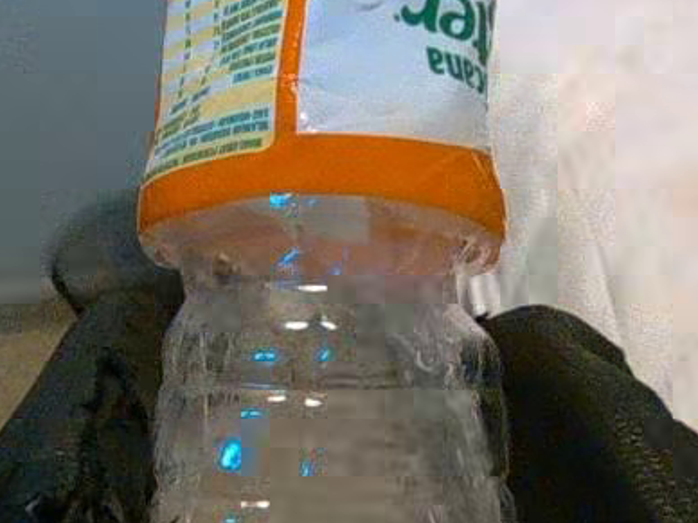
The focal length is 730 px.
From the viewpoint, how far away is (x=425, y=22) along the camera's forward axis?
3.29 inches

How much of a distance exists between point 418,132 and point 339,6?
0.054 ft

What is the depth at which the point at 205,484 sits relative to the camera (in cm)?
7.7

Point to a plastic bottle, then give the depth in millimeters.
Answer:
(324,385), 78 millimeters

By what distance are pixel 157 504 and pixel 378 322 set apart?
0.031 m

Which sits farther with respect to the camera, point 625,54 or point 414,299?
point 625,54

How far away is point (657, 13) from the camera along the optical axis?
578 mm

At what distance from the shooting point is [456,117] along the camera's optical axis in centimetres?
8.4

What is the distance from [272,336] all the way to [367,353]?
1.0cm

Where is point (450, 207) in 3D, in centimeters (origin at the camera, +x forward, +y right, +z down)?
(8.1, 1.1, -0.6)

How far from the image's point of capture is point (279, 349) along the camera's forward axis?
7.9cm

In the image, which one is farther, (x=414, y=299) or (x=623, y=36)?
(x=623, y=36)

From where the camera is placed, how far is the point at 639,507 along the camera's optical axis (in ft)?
0.212

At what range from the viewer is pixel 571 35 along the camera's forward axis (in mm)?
571

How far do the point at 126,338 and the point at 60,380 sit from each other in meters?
0.010

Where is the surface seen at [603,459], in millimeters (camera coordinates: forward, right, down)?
(69, 23, 18)

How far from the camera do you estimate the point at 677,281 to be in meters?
0.364

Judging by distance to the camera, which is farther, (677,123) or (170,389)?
(677,123)
